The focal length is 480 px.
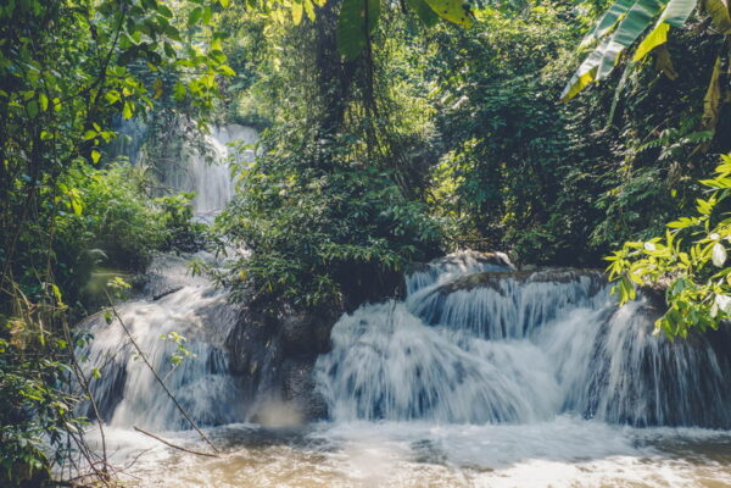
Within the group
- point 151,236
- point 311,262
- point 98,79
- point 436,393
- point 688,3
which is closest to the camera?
point 688,3

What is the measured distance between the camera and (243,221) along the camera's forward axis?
747 cm

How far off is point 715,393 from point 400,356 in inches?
146

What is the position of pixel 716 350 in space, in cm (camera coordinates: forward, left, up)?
(563, -416, -126)

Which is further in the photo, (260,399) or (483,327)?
(483,327)

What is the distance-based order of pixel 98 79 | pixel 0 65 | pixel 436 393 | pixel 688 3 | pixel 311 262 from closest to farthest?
pixel 688 3 → pixel 0 65 → pixel 98 79 → pixel 436 393 → pixel 311 262

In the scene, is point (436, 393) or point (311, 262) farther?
point (311, 262)

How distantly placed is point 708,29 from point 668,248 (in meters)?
5.33

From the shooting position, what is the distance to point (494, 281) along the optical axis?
25.1 ft

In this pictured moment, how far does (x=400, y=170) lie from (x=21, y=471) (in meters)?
6.86

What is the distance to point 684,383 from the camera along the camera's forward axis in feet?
18.1

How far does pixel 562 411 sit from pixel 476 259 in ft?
12.8

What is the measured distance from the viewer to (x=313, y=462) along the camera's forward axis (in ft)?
14.8

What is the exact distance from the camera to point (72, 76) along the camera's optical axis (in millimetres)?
3734

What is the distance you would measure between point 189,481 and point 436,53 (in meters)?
8.36

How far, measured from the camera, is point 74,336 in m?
4.09

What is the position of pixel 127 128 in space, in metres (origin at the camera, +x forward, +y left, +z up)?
(15.20, 7.62, 3.68)

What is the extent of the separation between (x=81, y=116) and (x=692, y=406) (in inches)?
261

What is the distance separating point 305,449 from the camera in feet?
16.1

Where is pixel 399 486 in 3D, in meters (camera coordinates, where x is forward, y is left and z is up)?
(3.98, -0.28, -2.03)

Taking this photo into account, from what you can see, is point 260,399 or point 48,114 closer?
point 48,114

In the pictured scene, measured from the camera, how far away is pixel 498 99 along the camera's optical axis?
355 inches

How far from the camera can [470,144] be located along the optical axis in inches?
391
